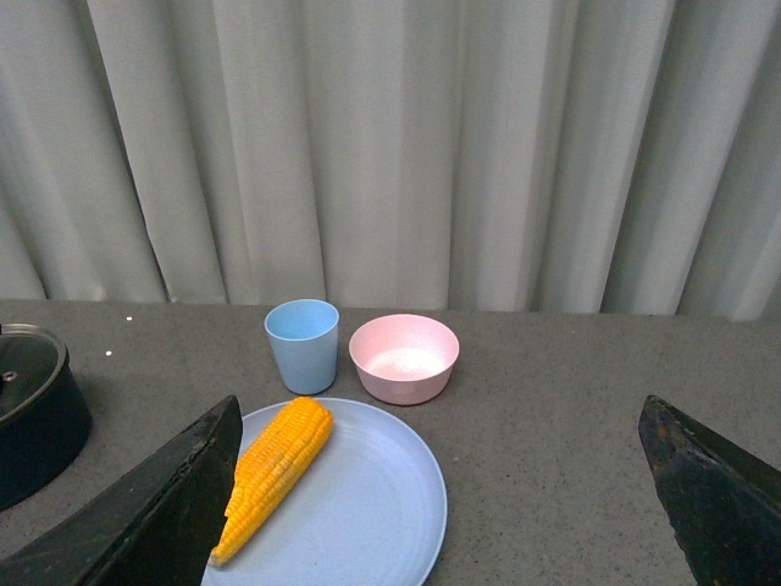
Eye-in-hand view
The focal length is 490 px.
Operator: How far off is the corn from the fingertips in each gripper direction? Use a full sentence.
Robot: Reaching the corn means the fingers travel 8.9 cm to the left, 23.8 cm down and 22.5 cm forward.
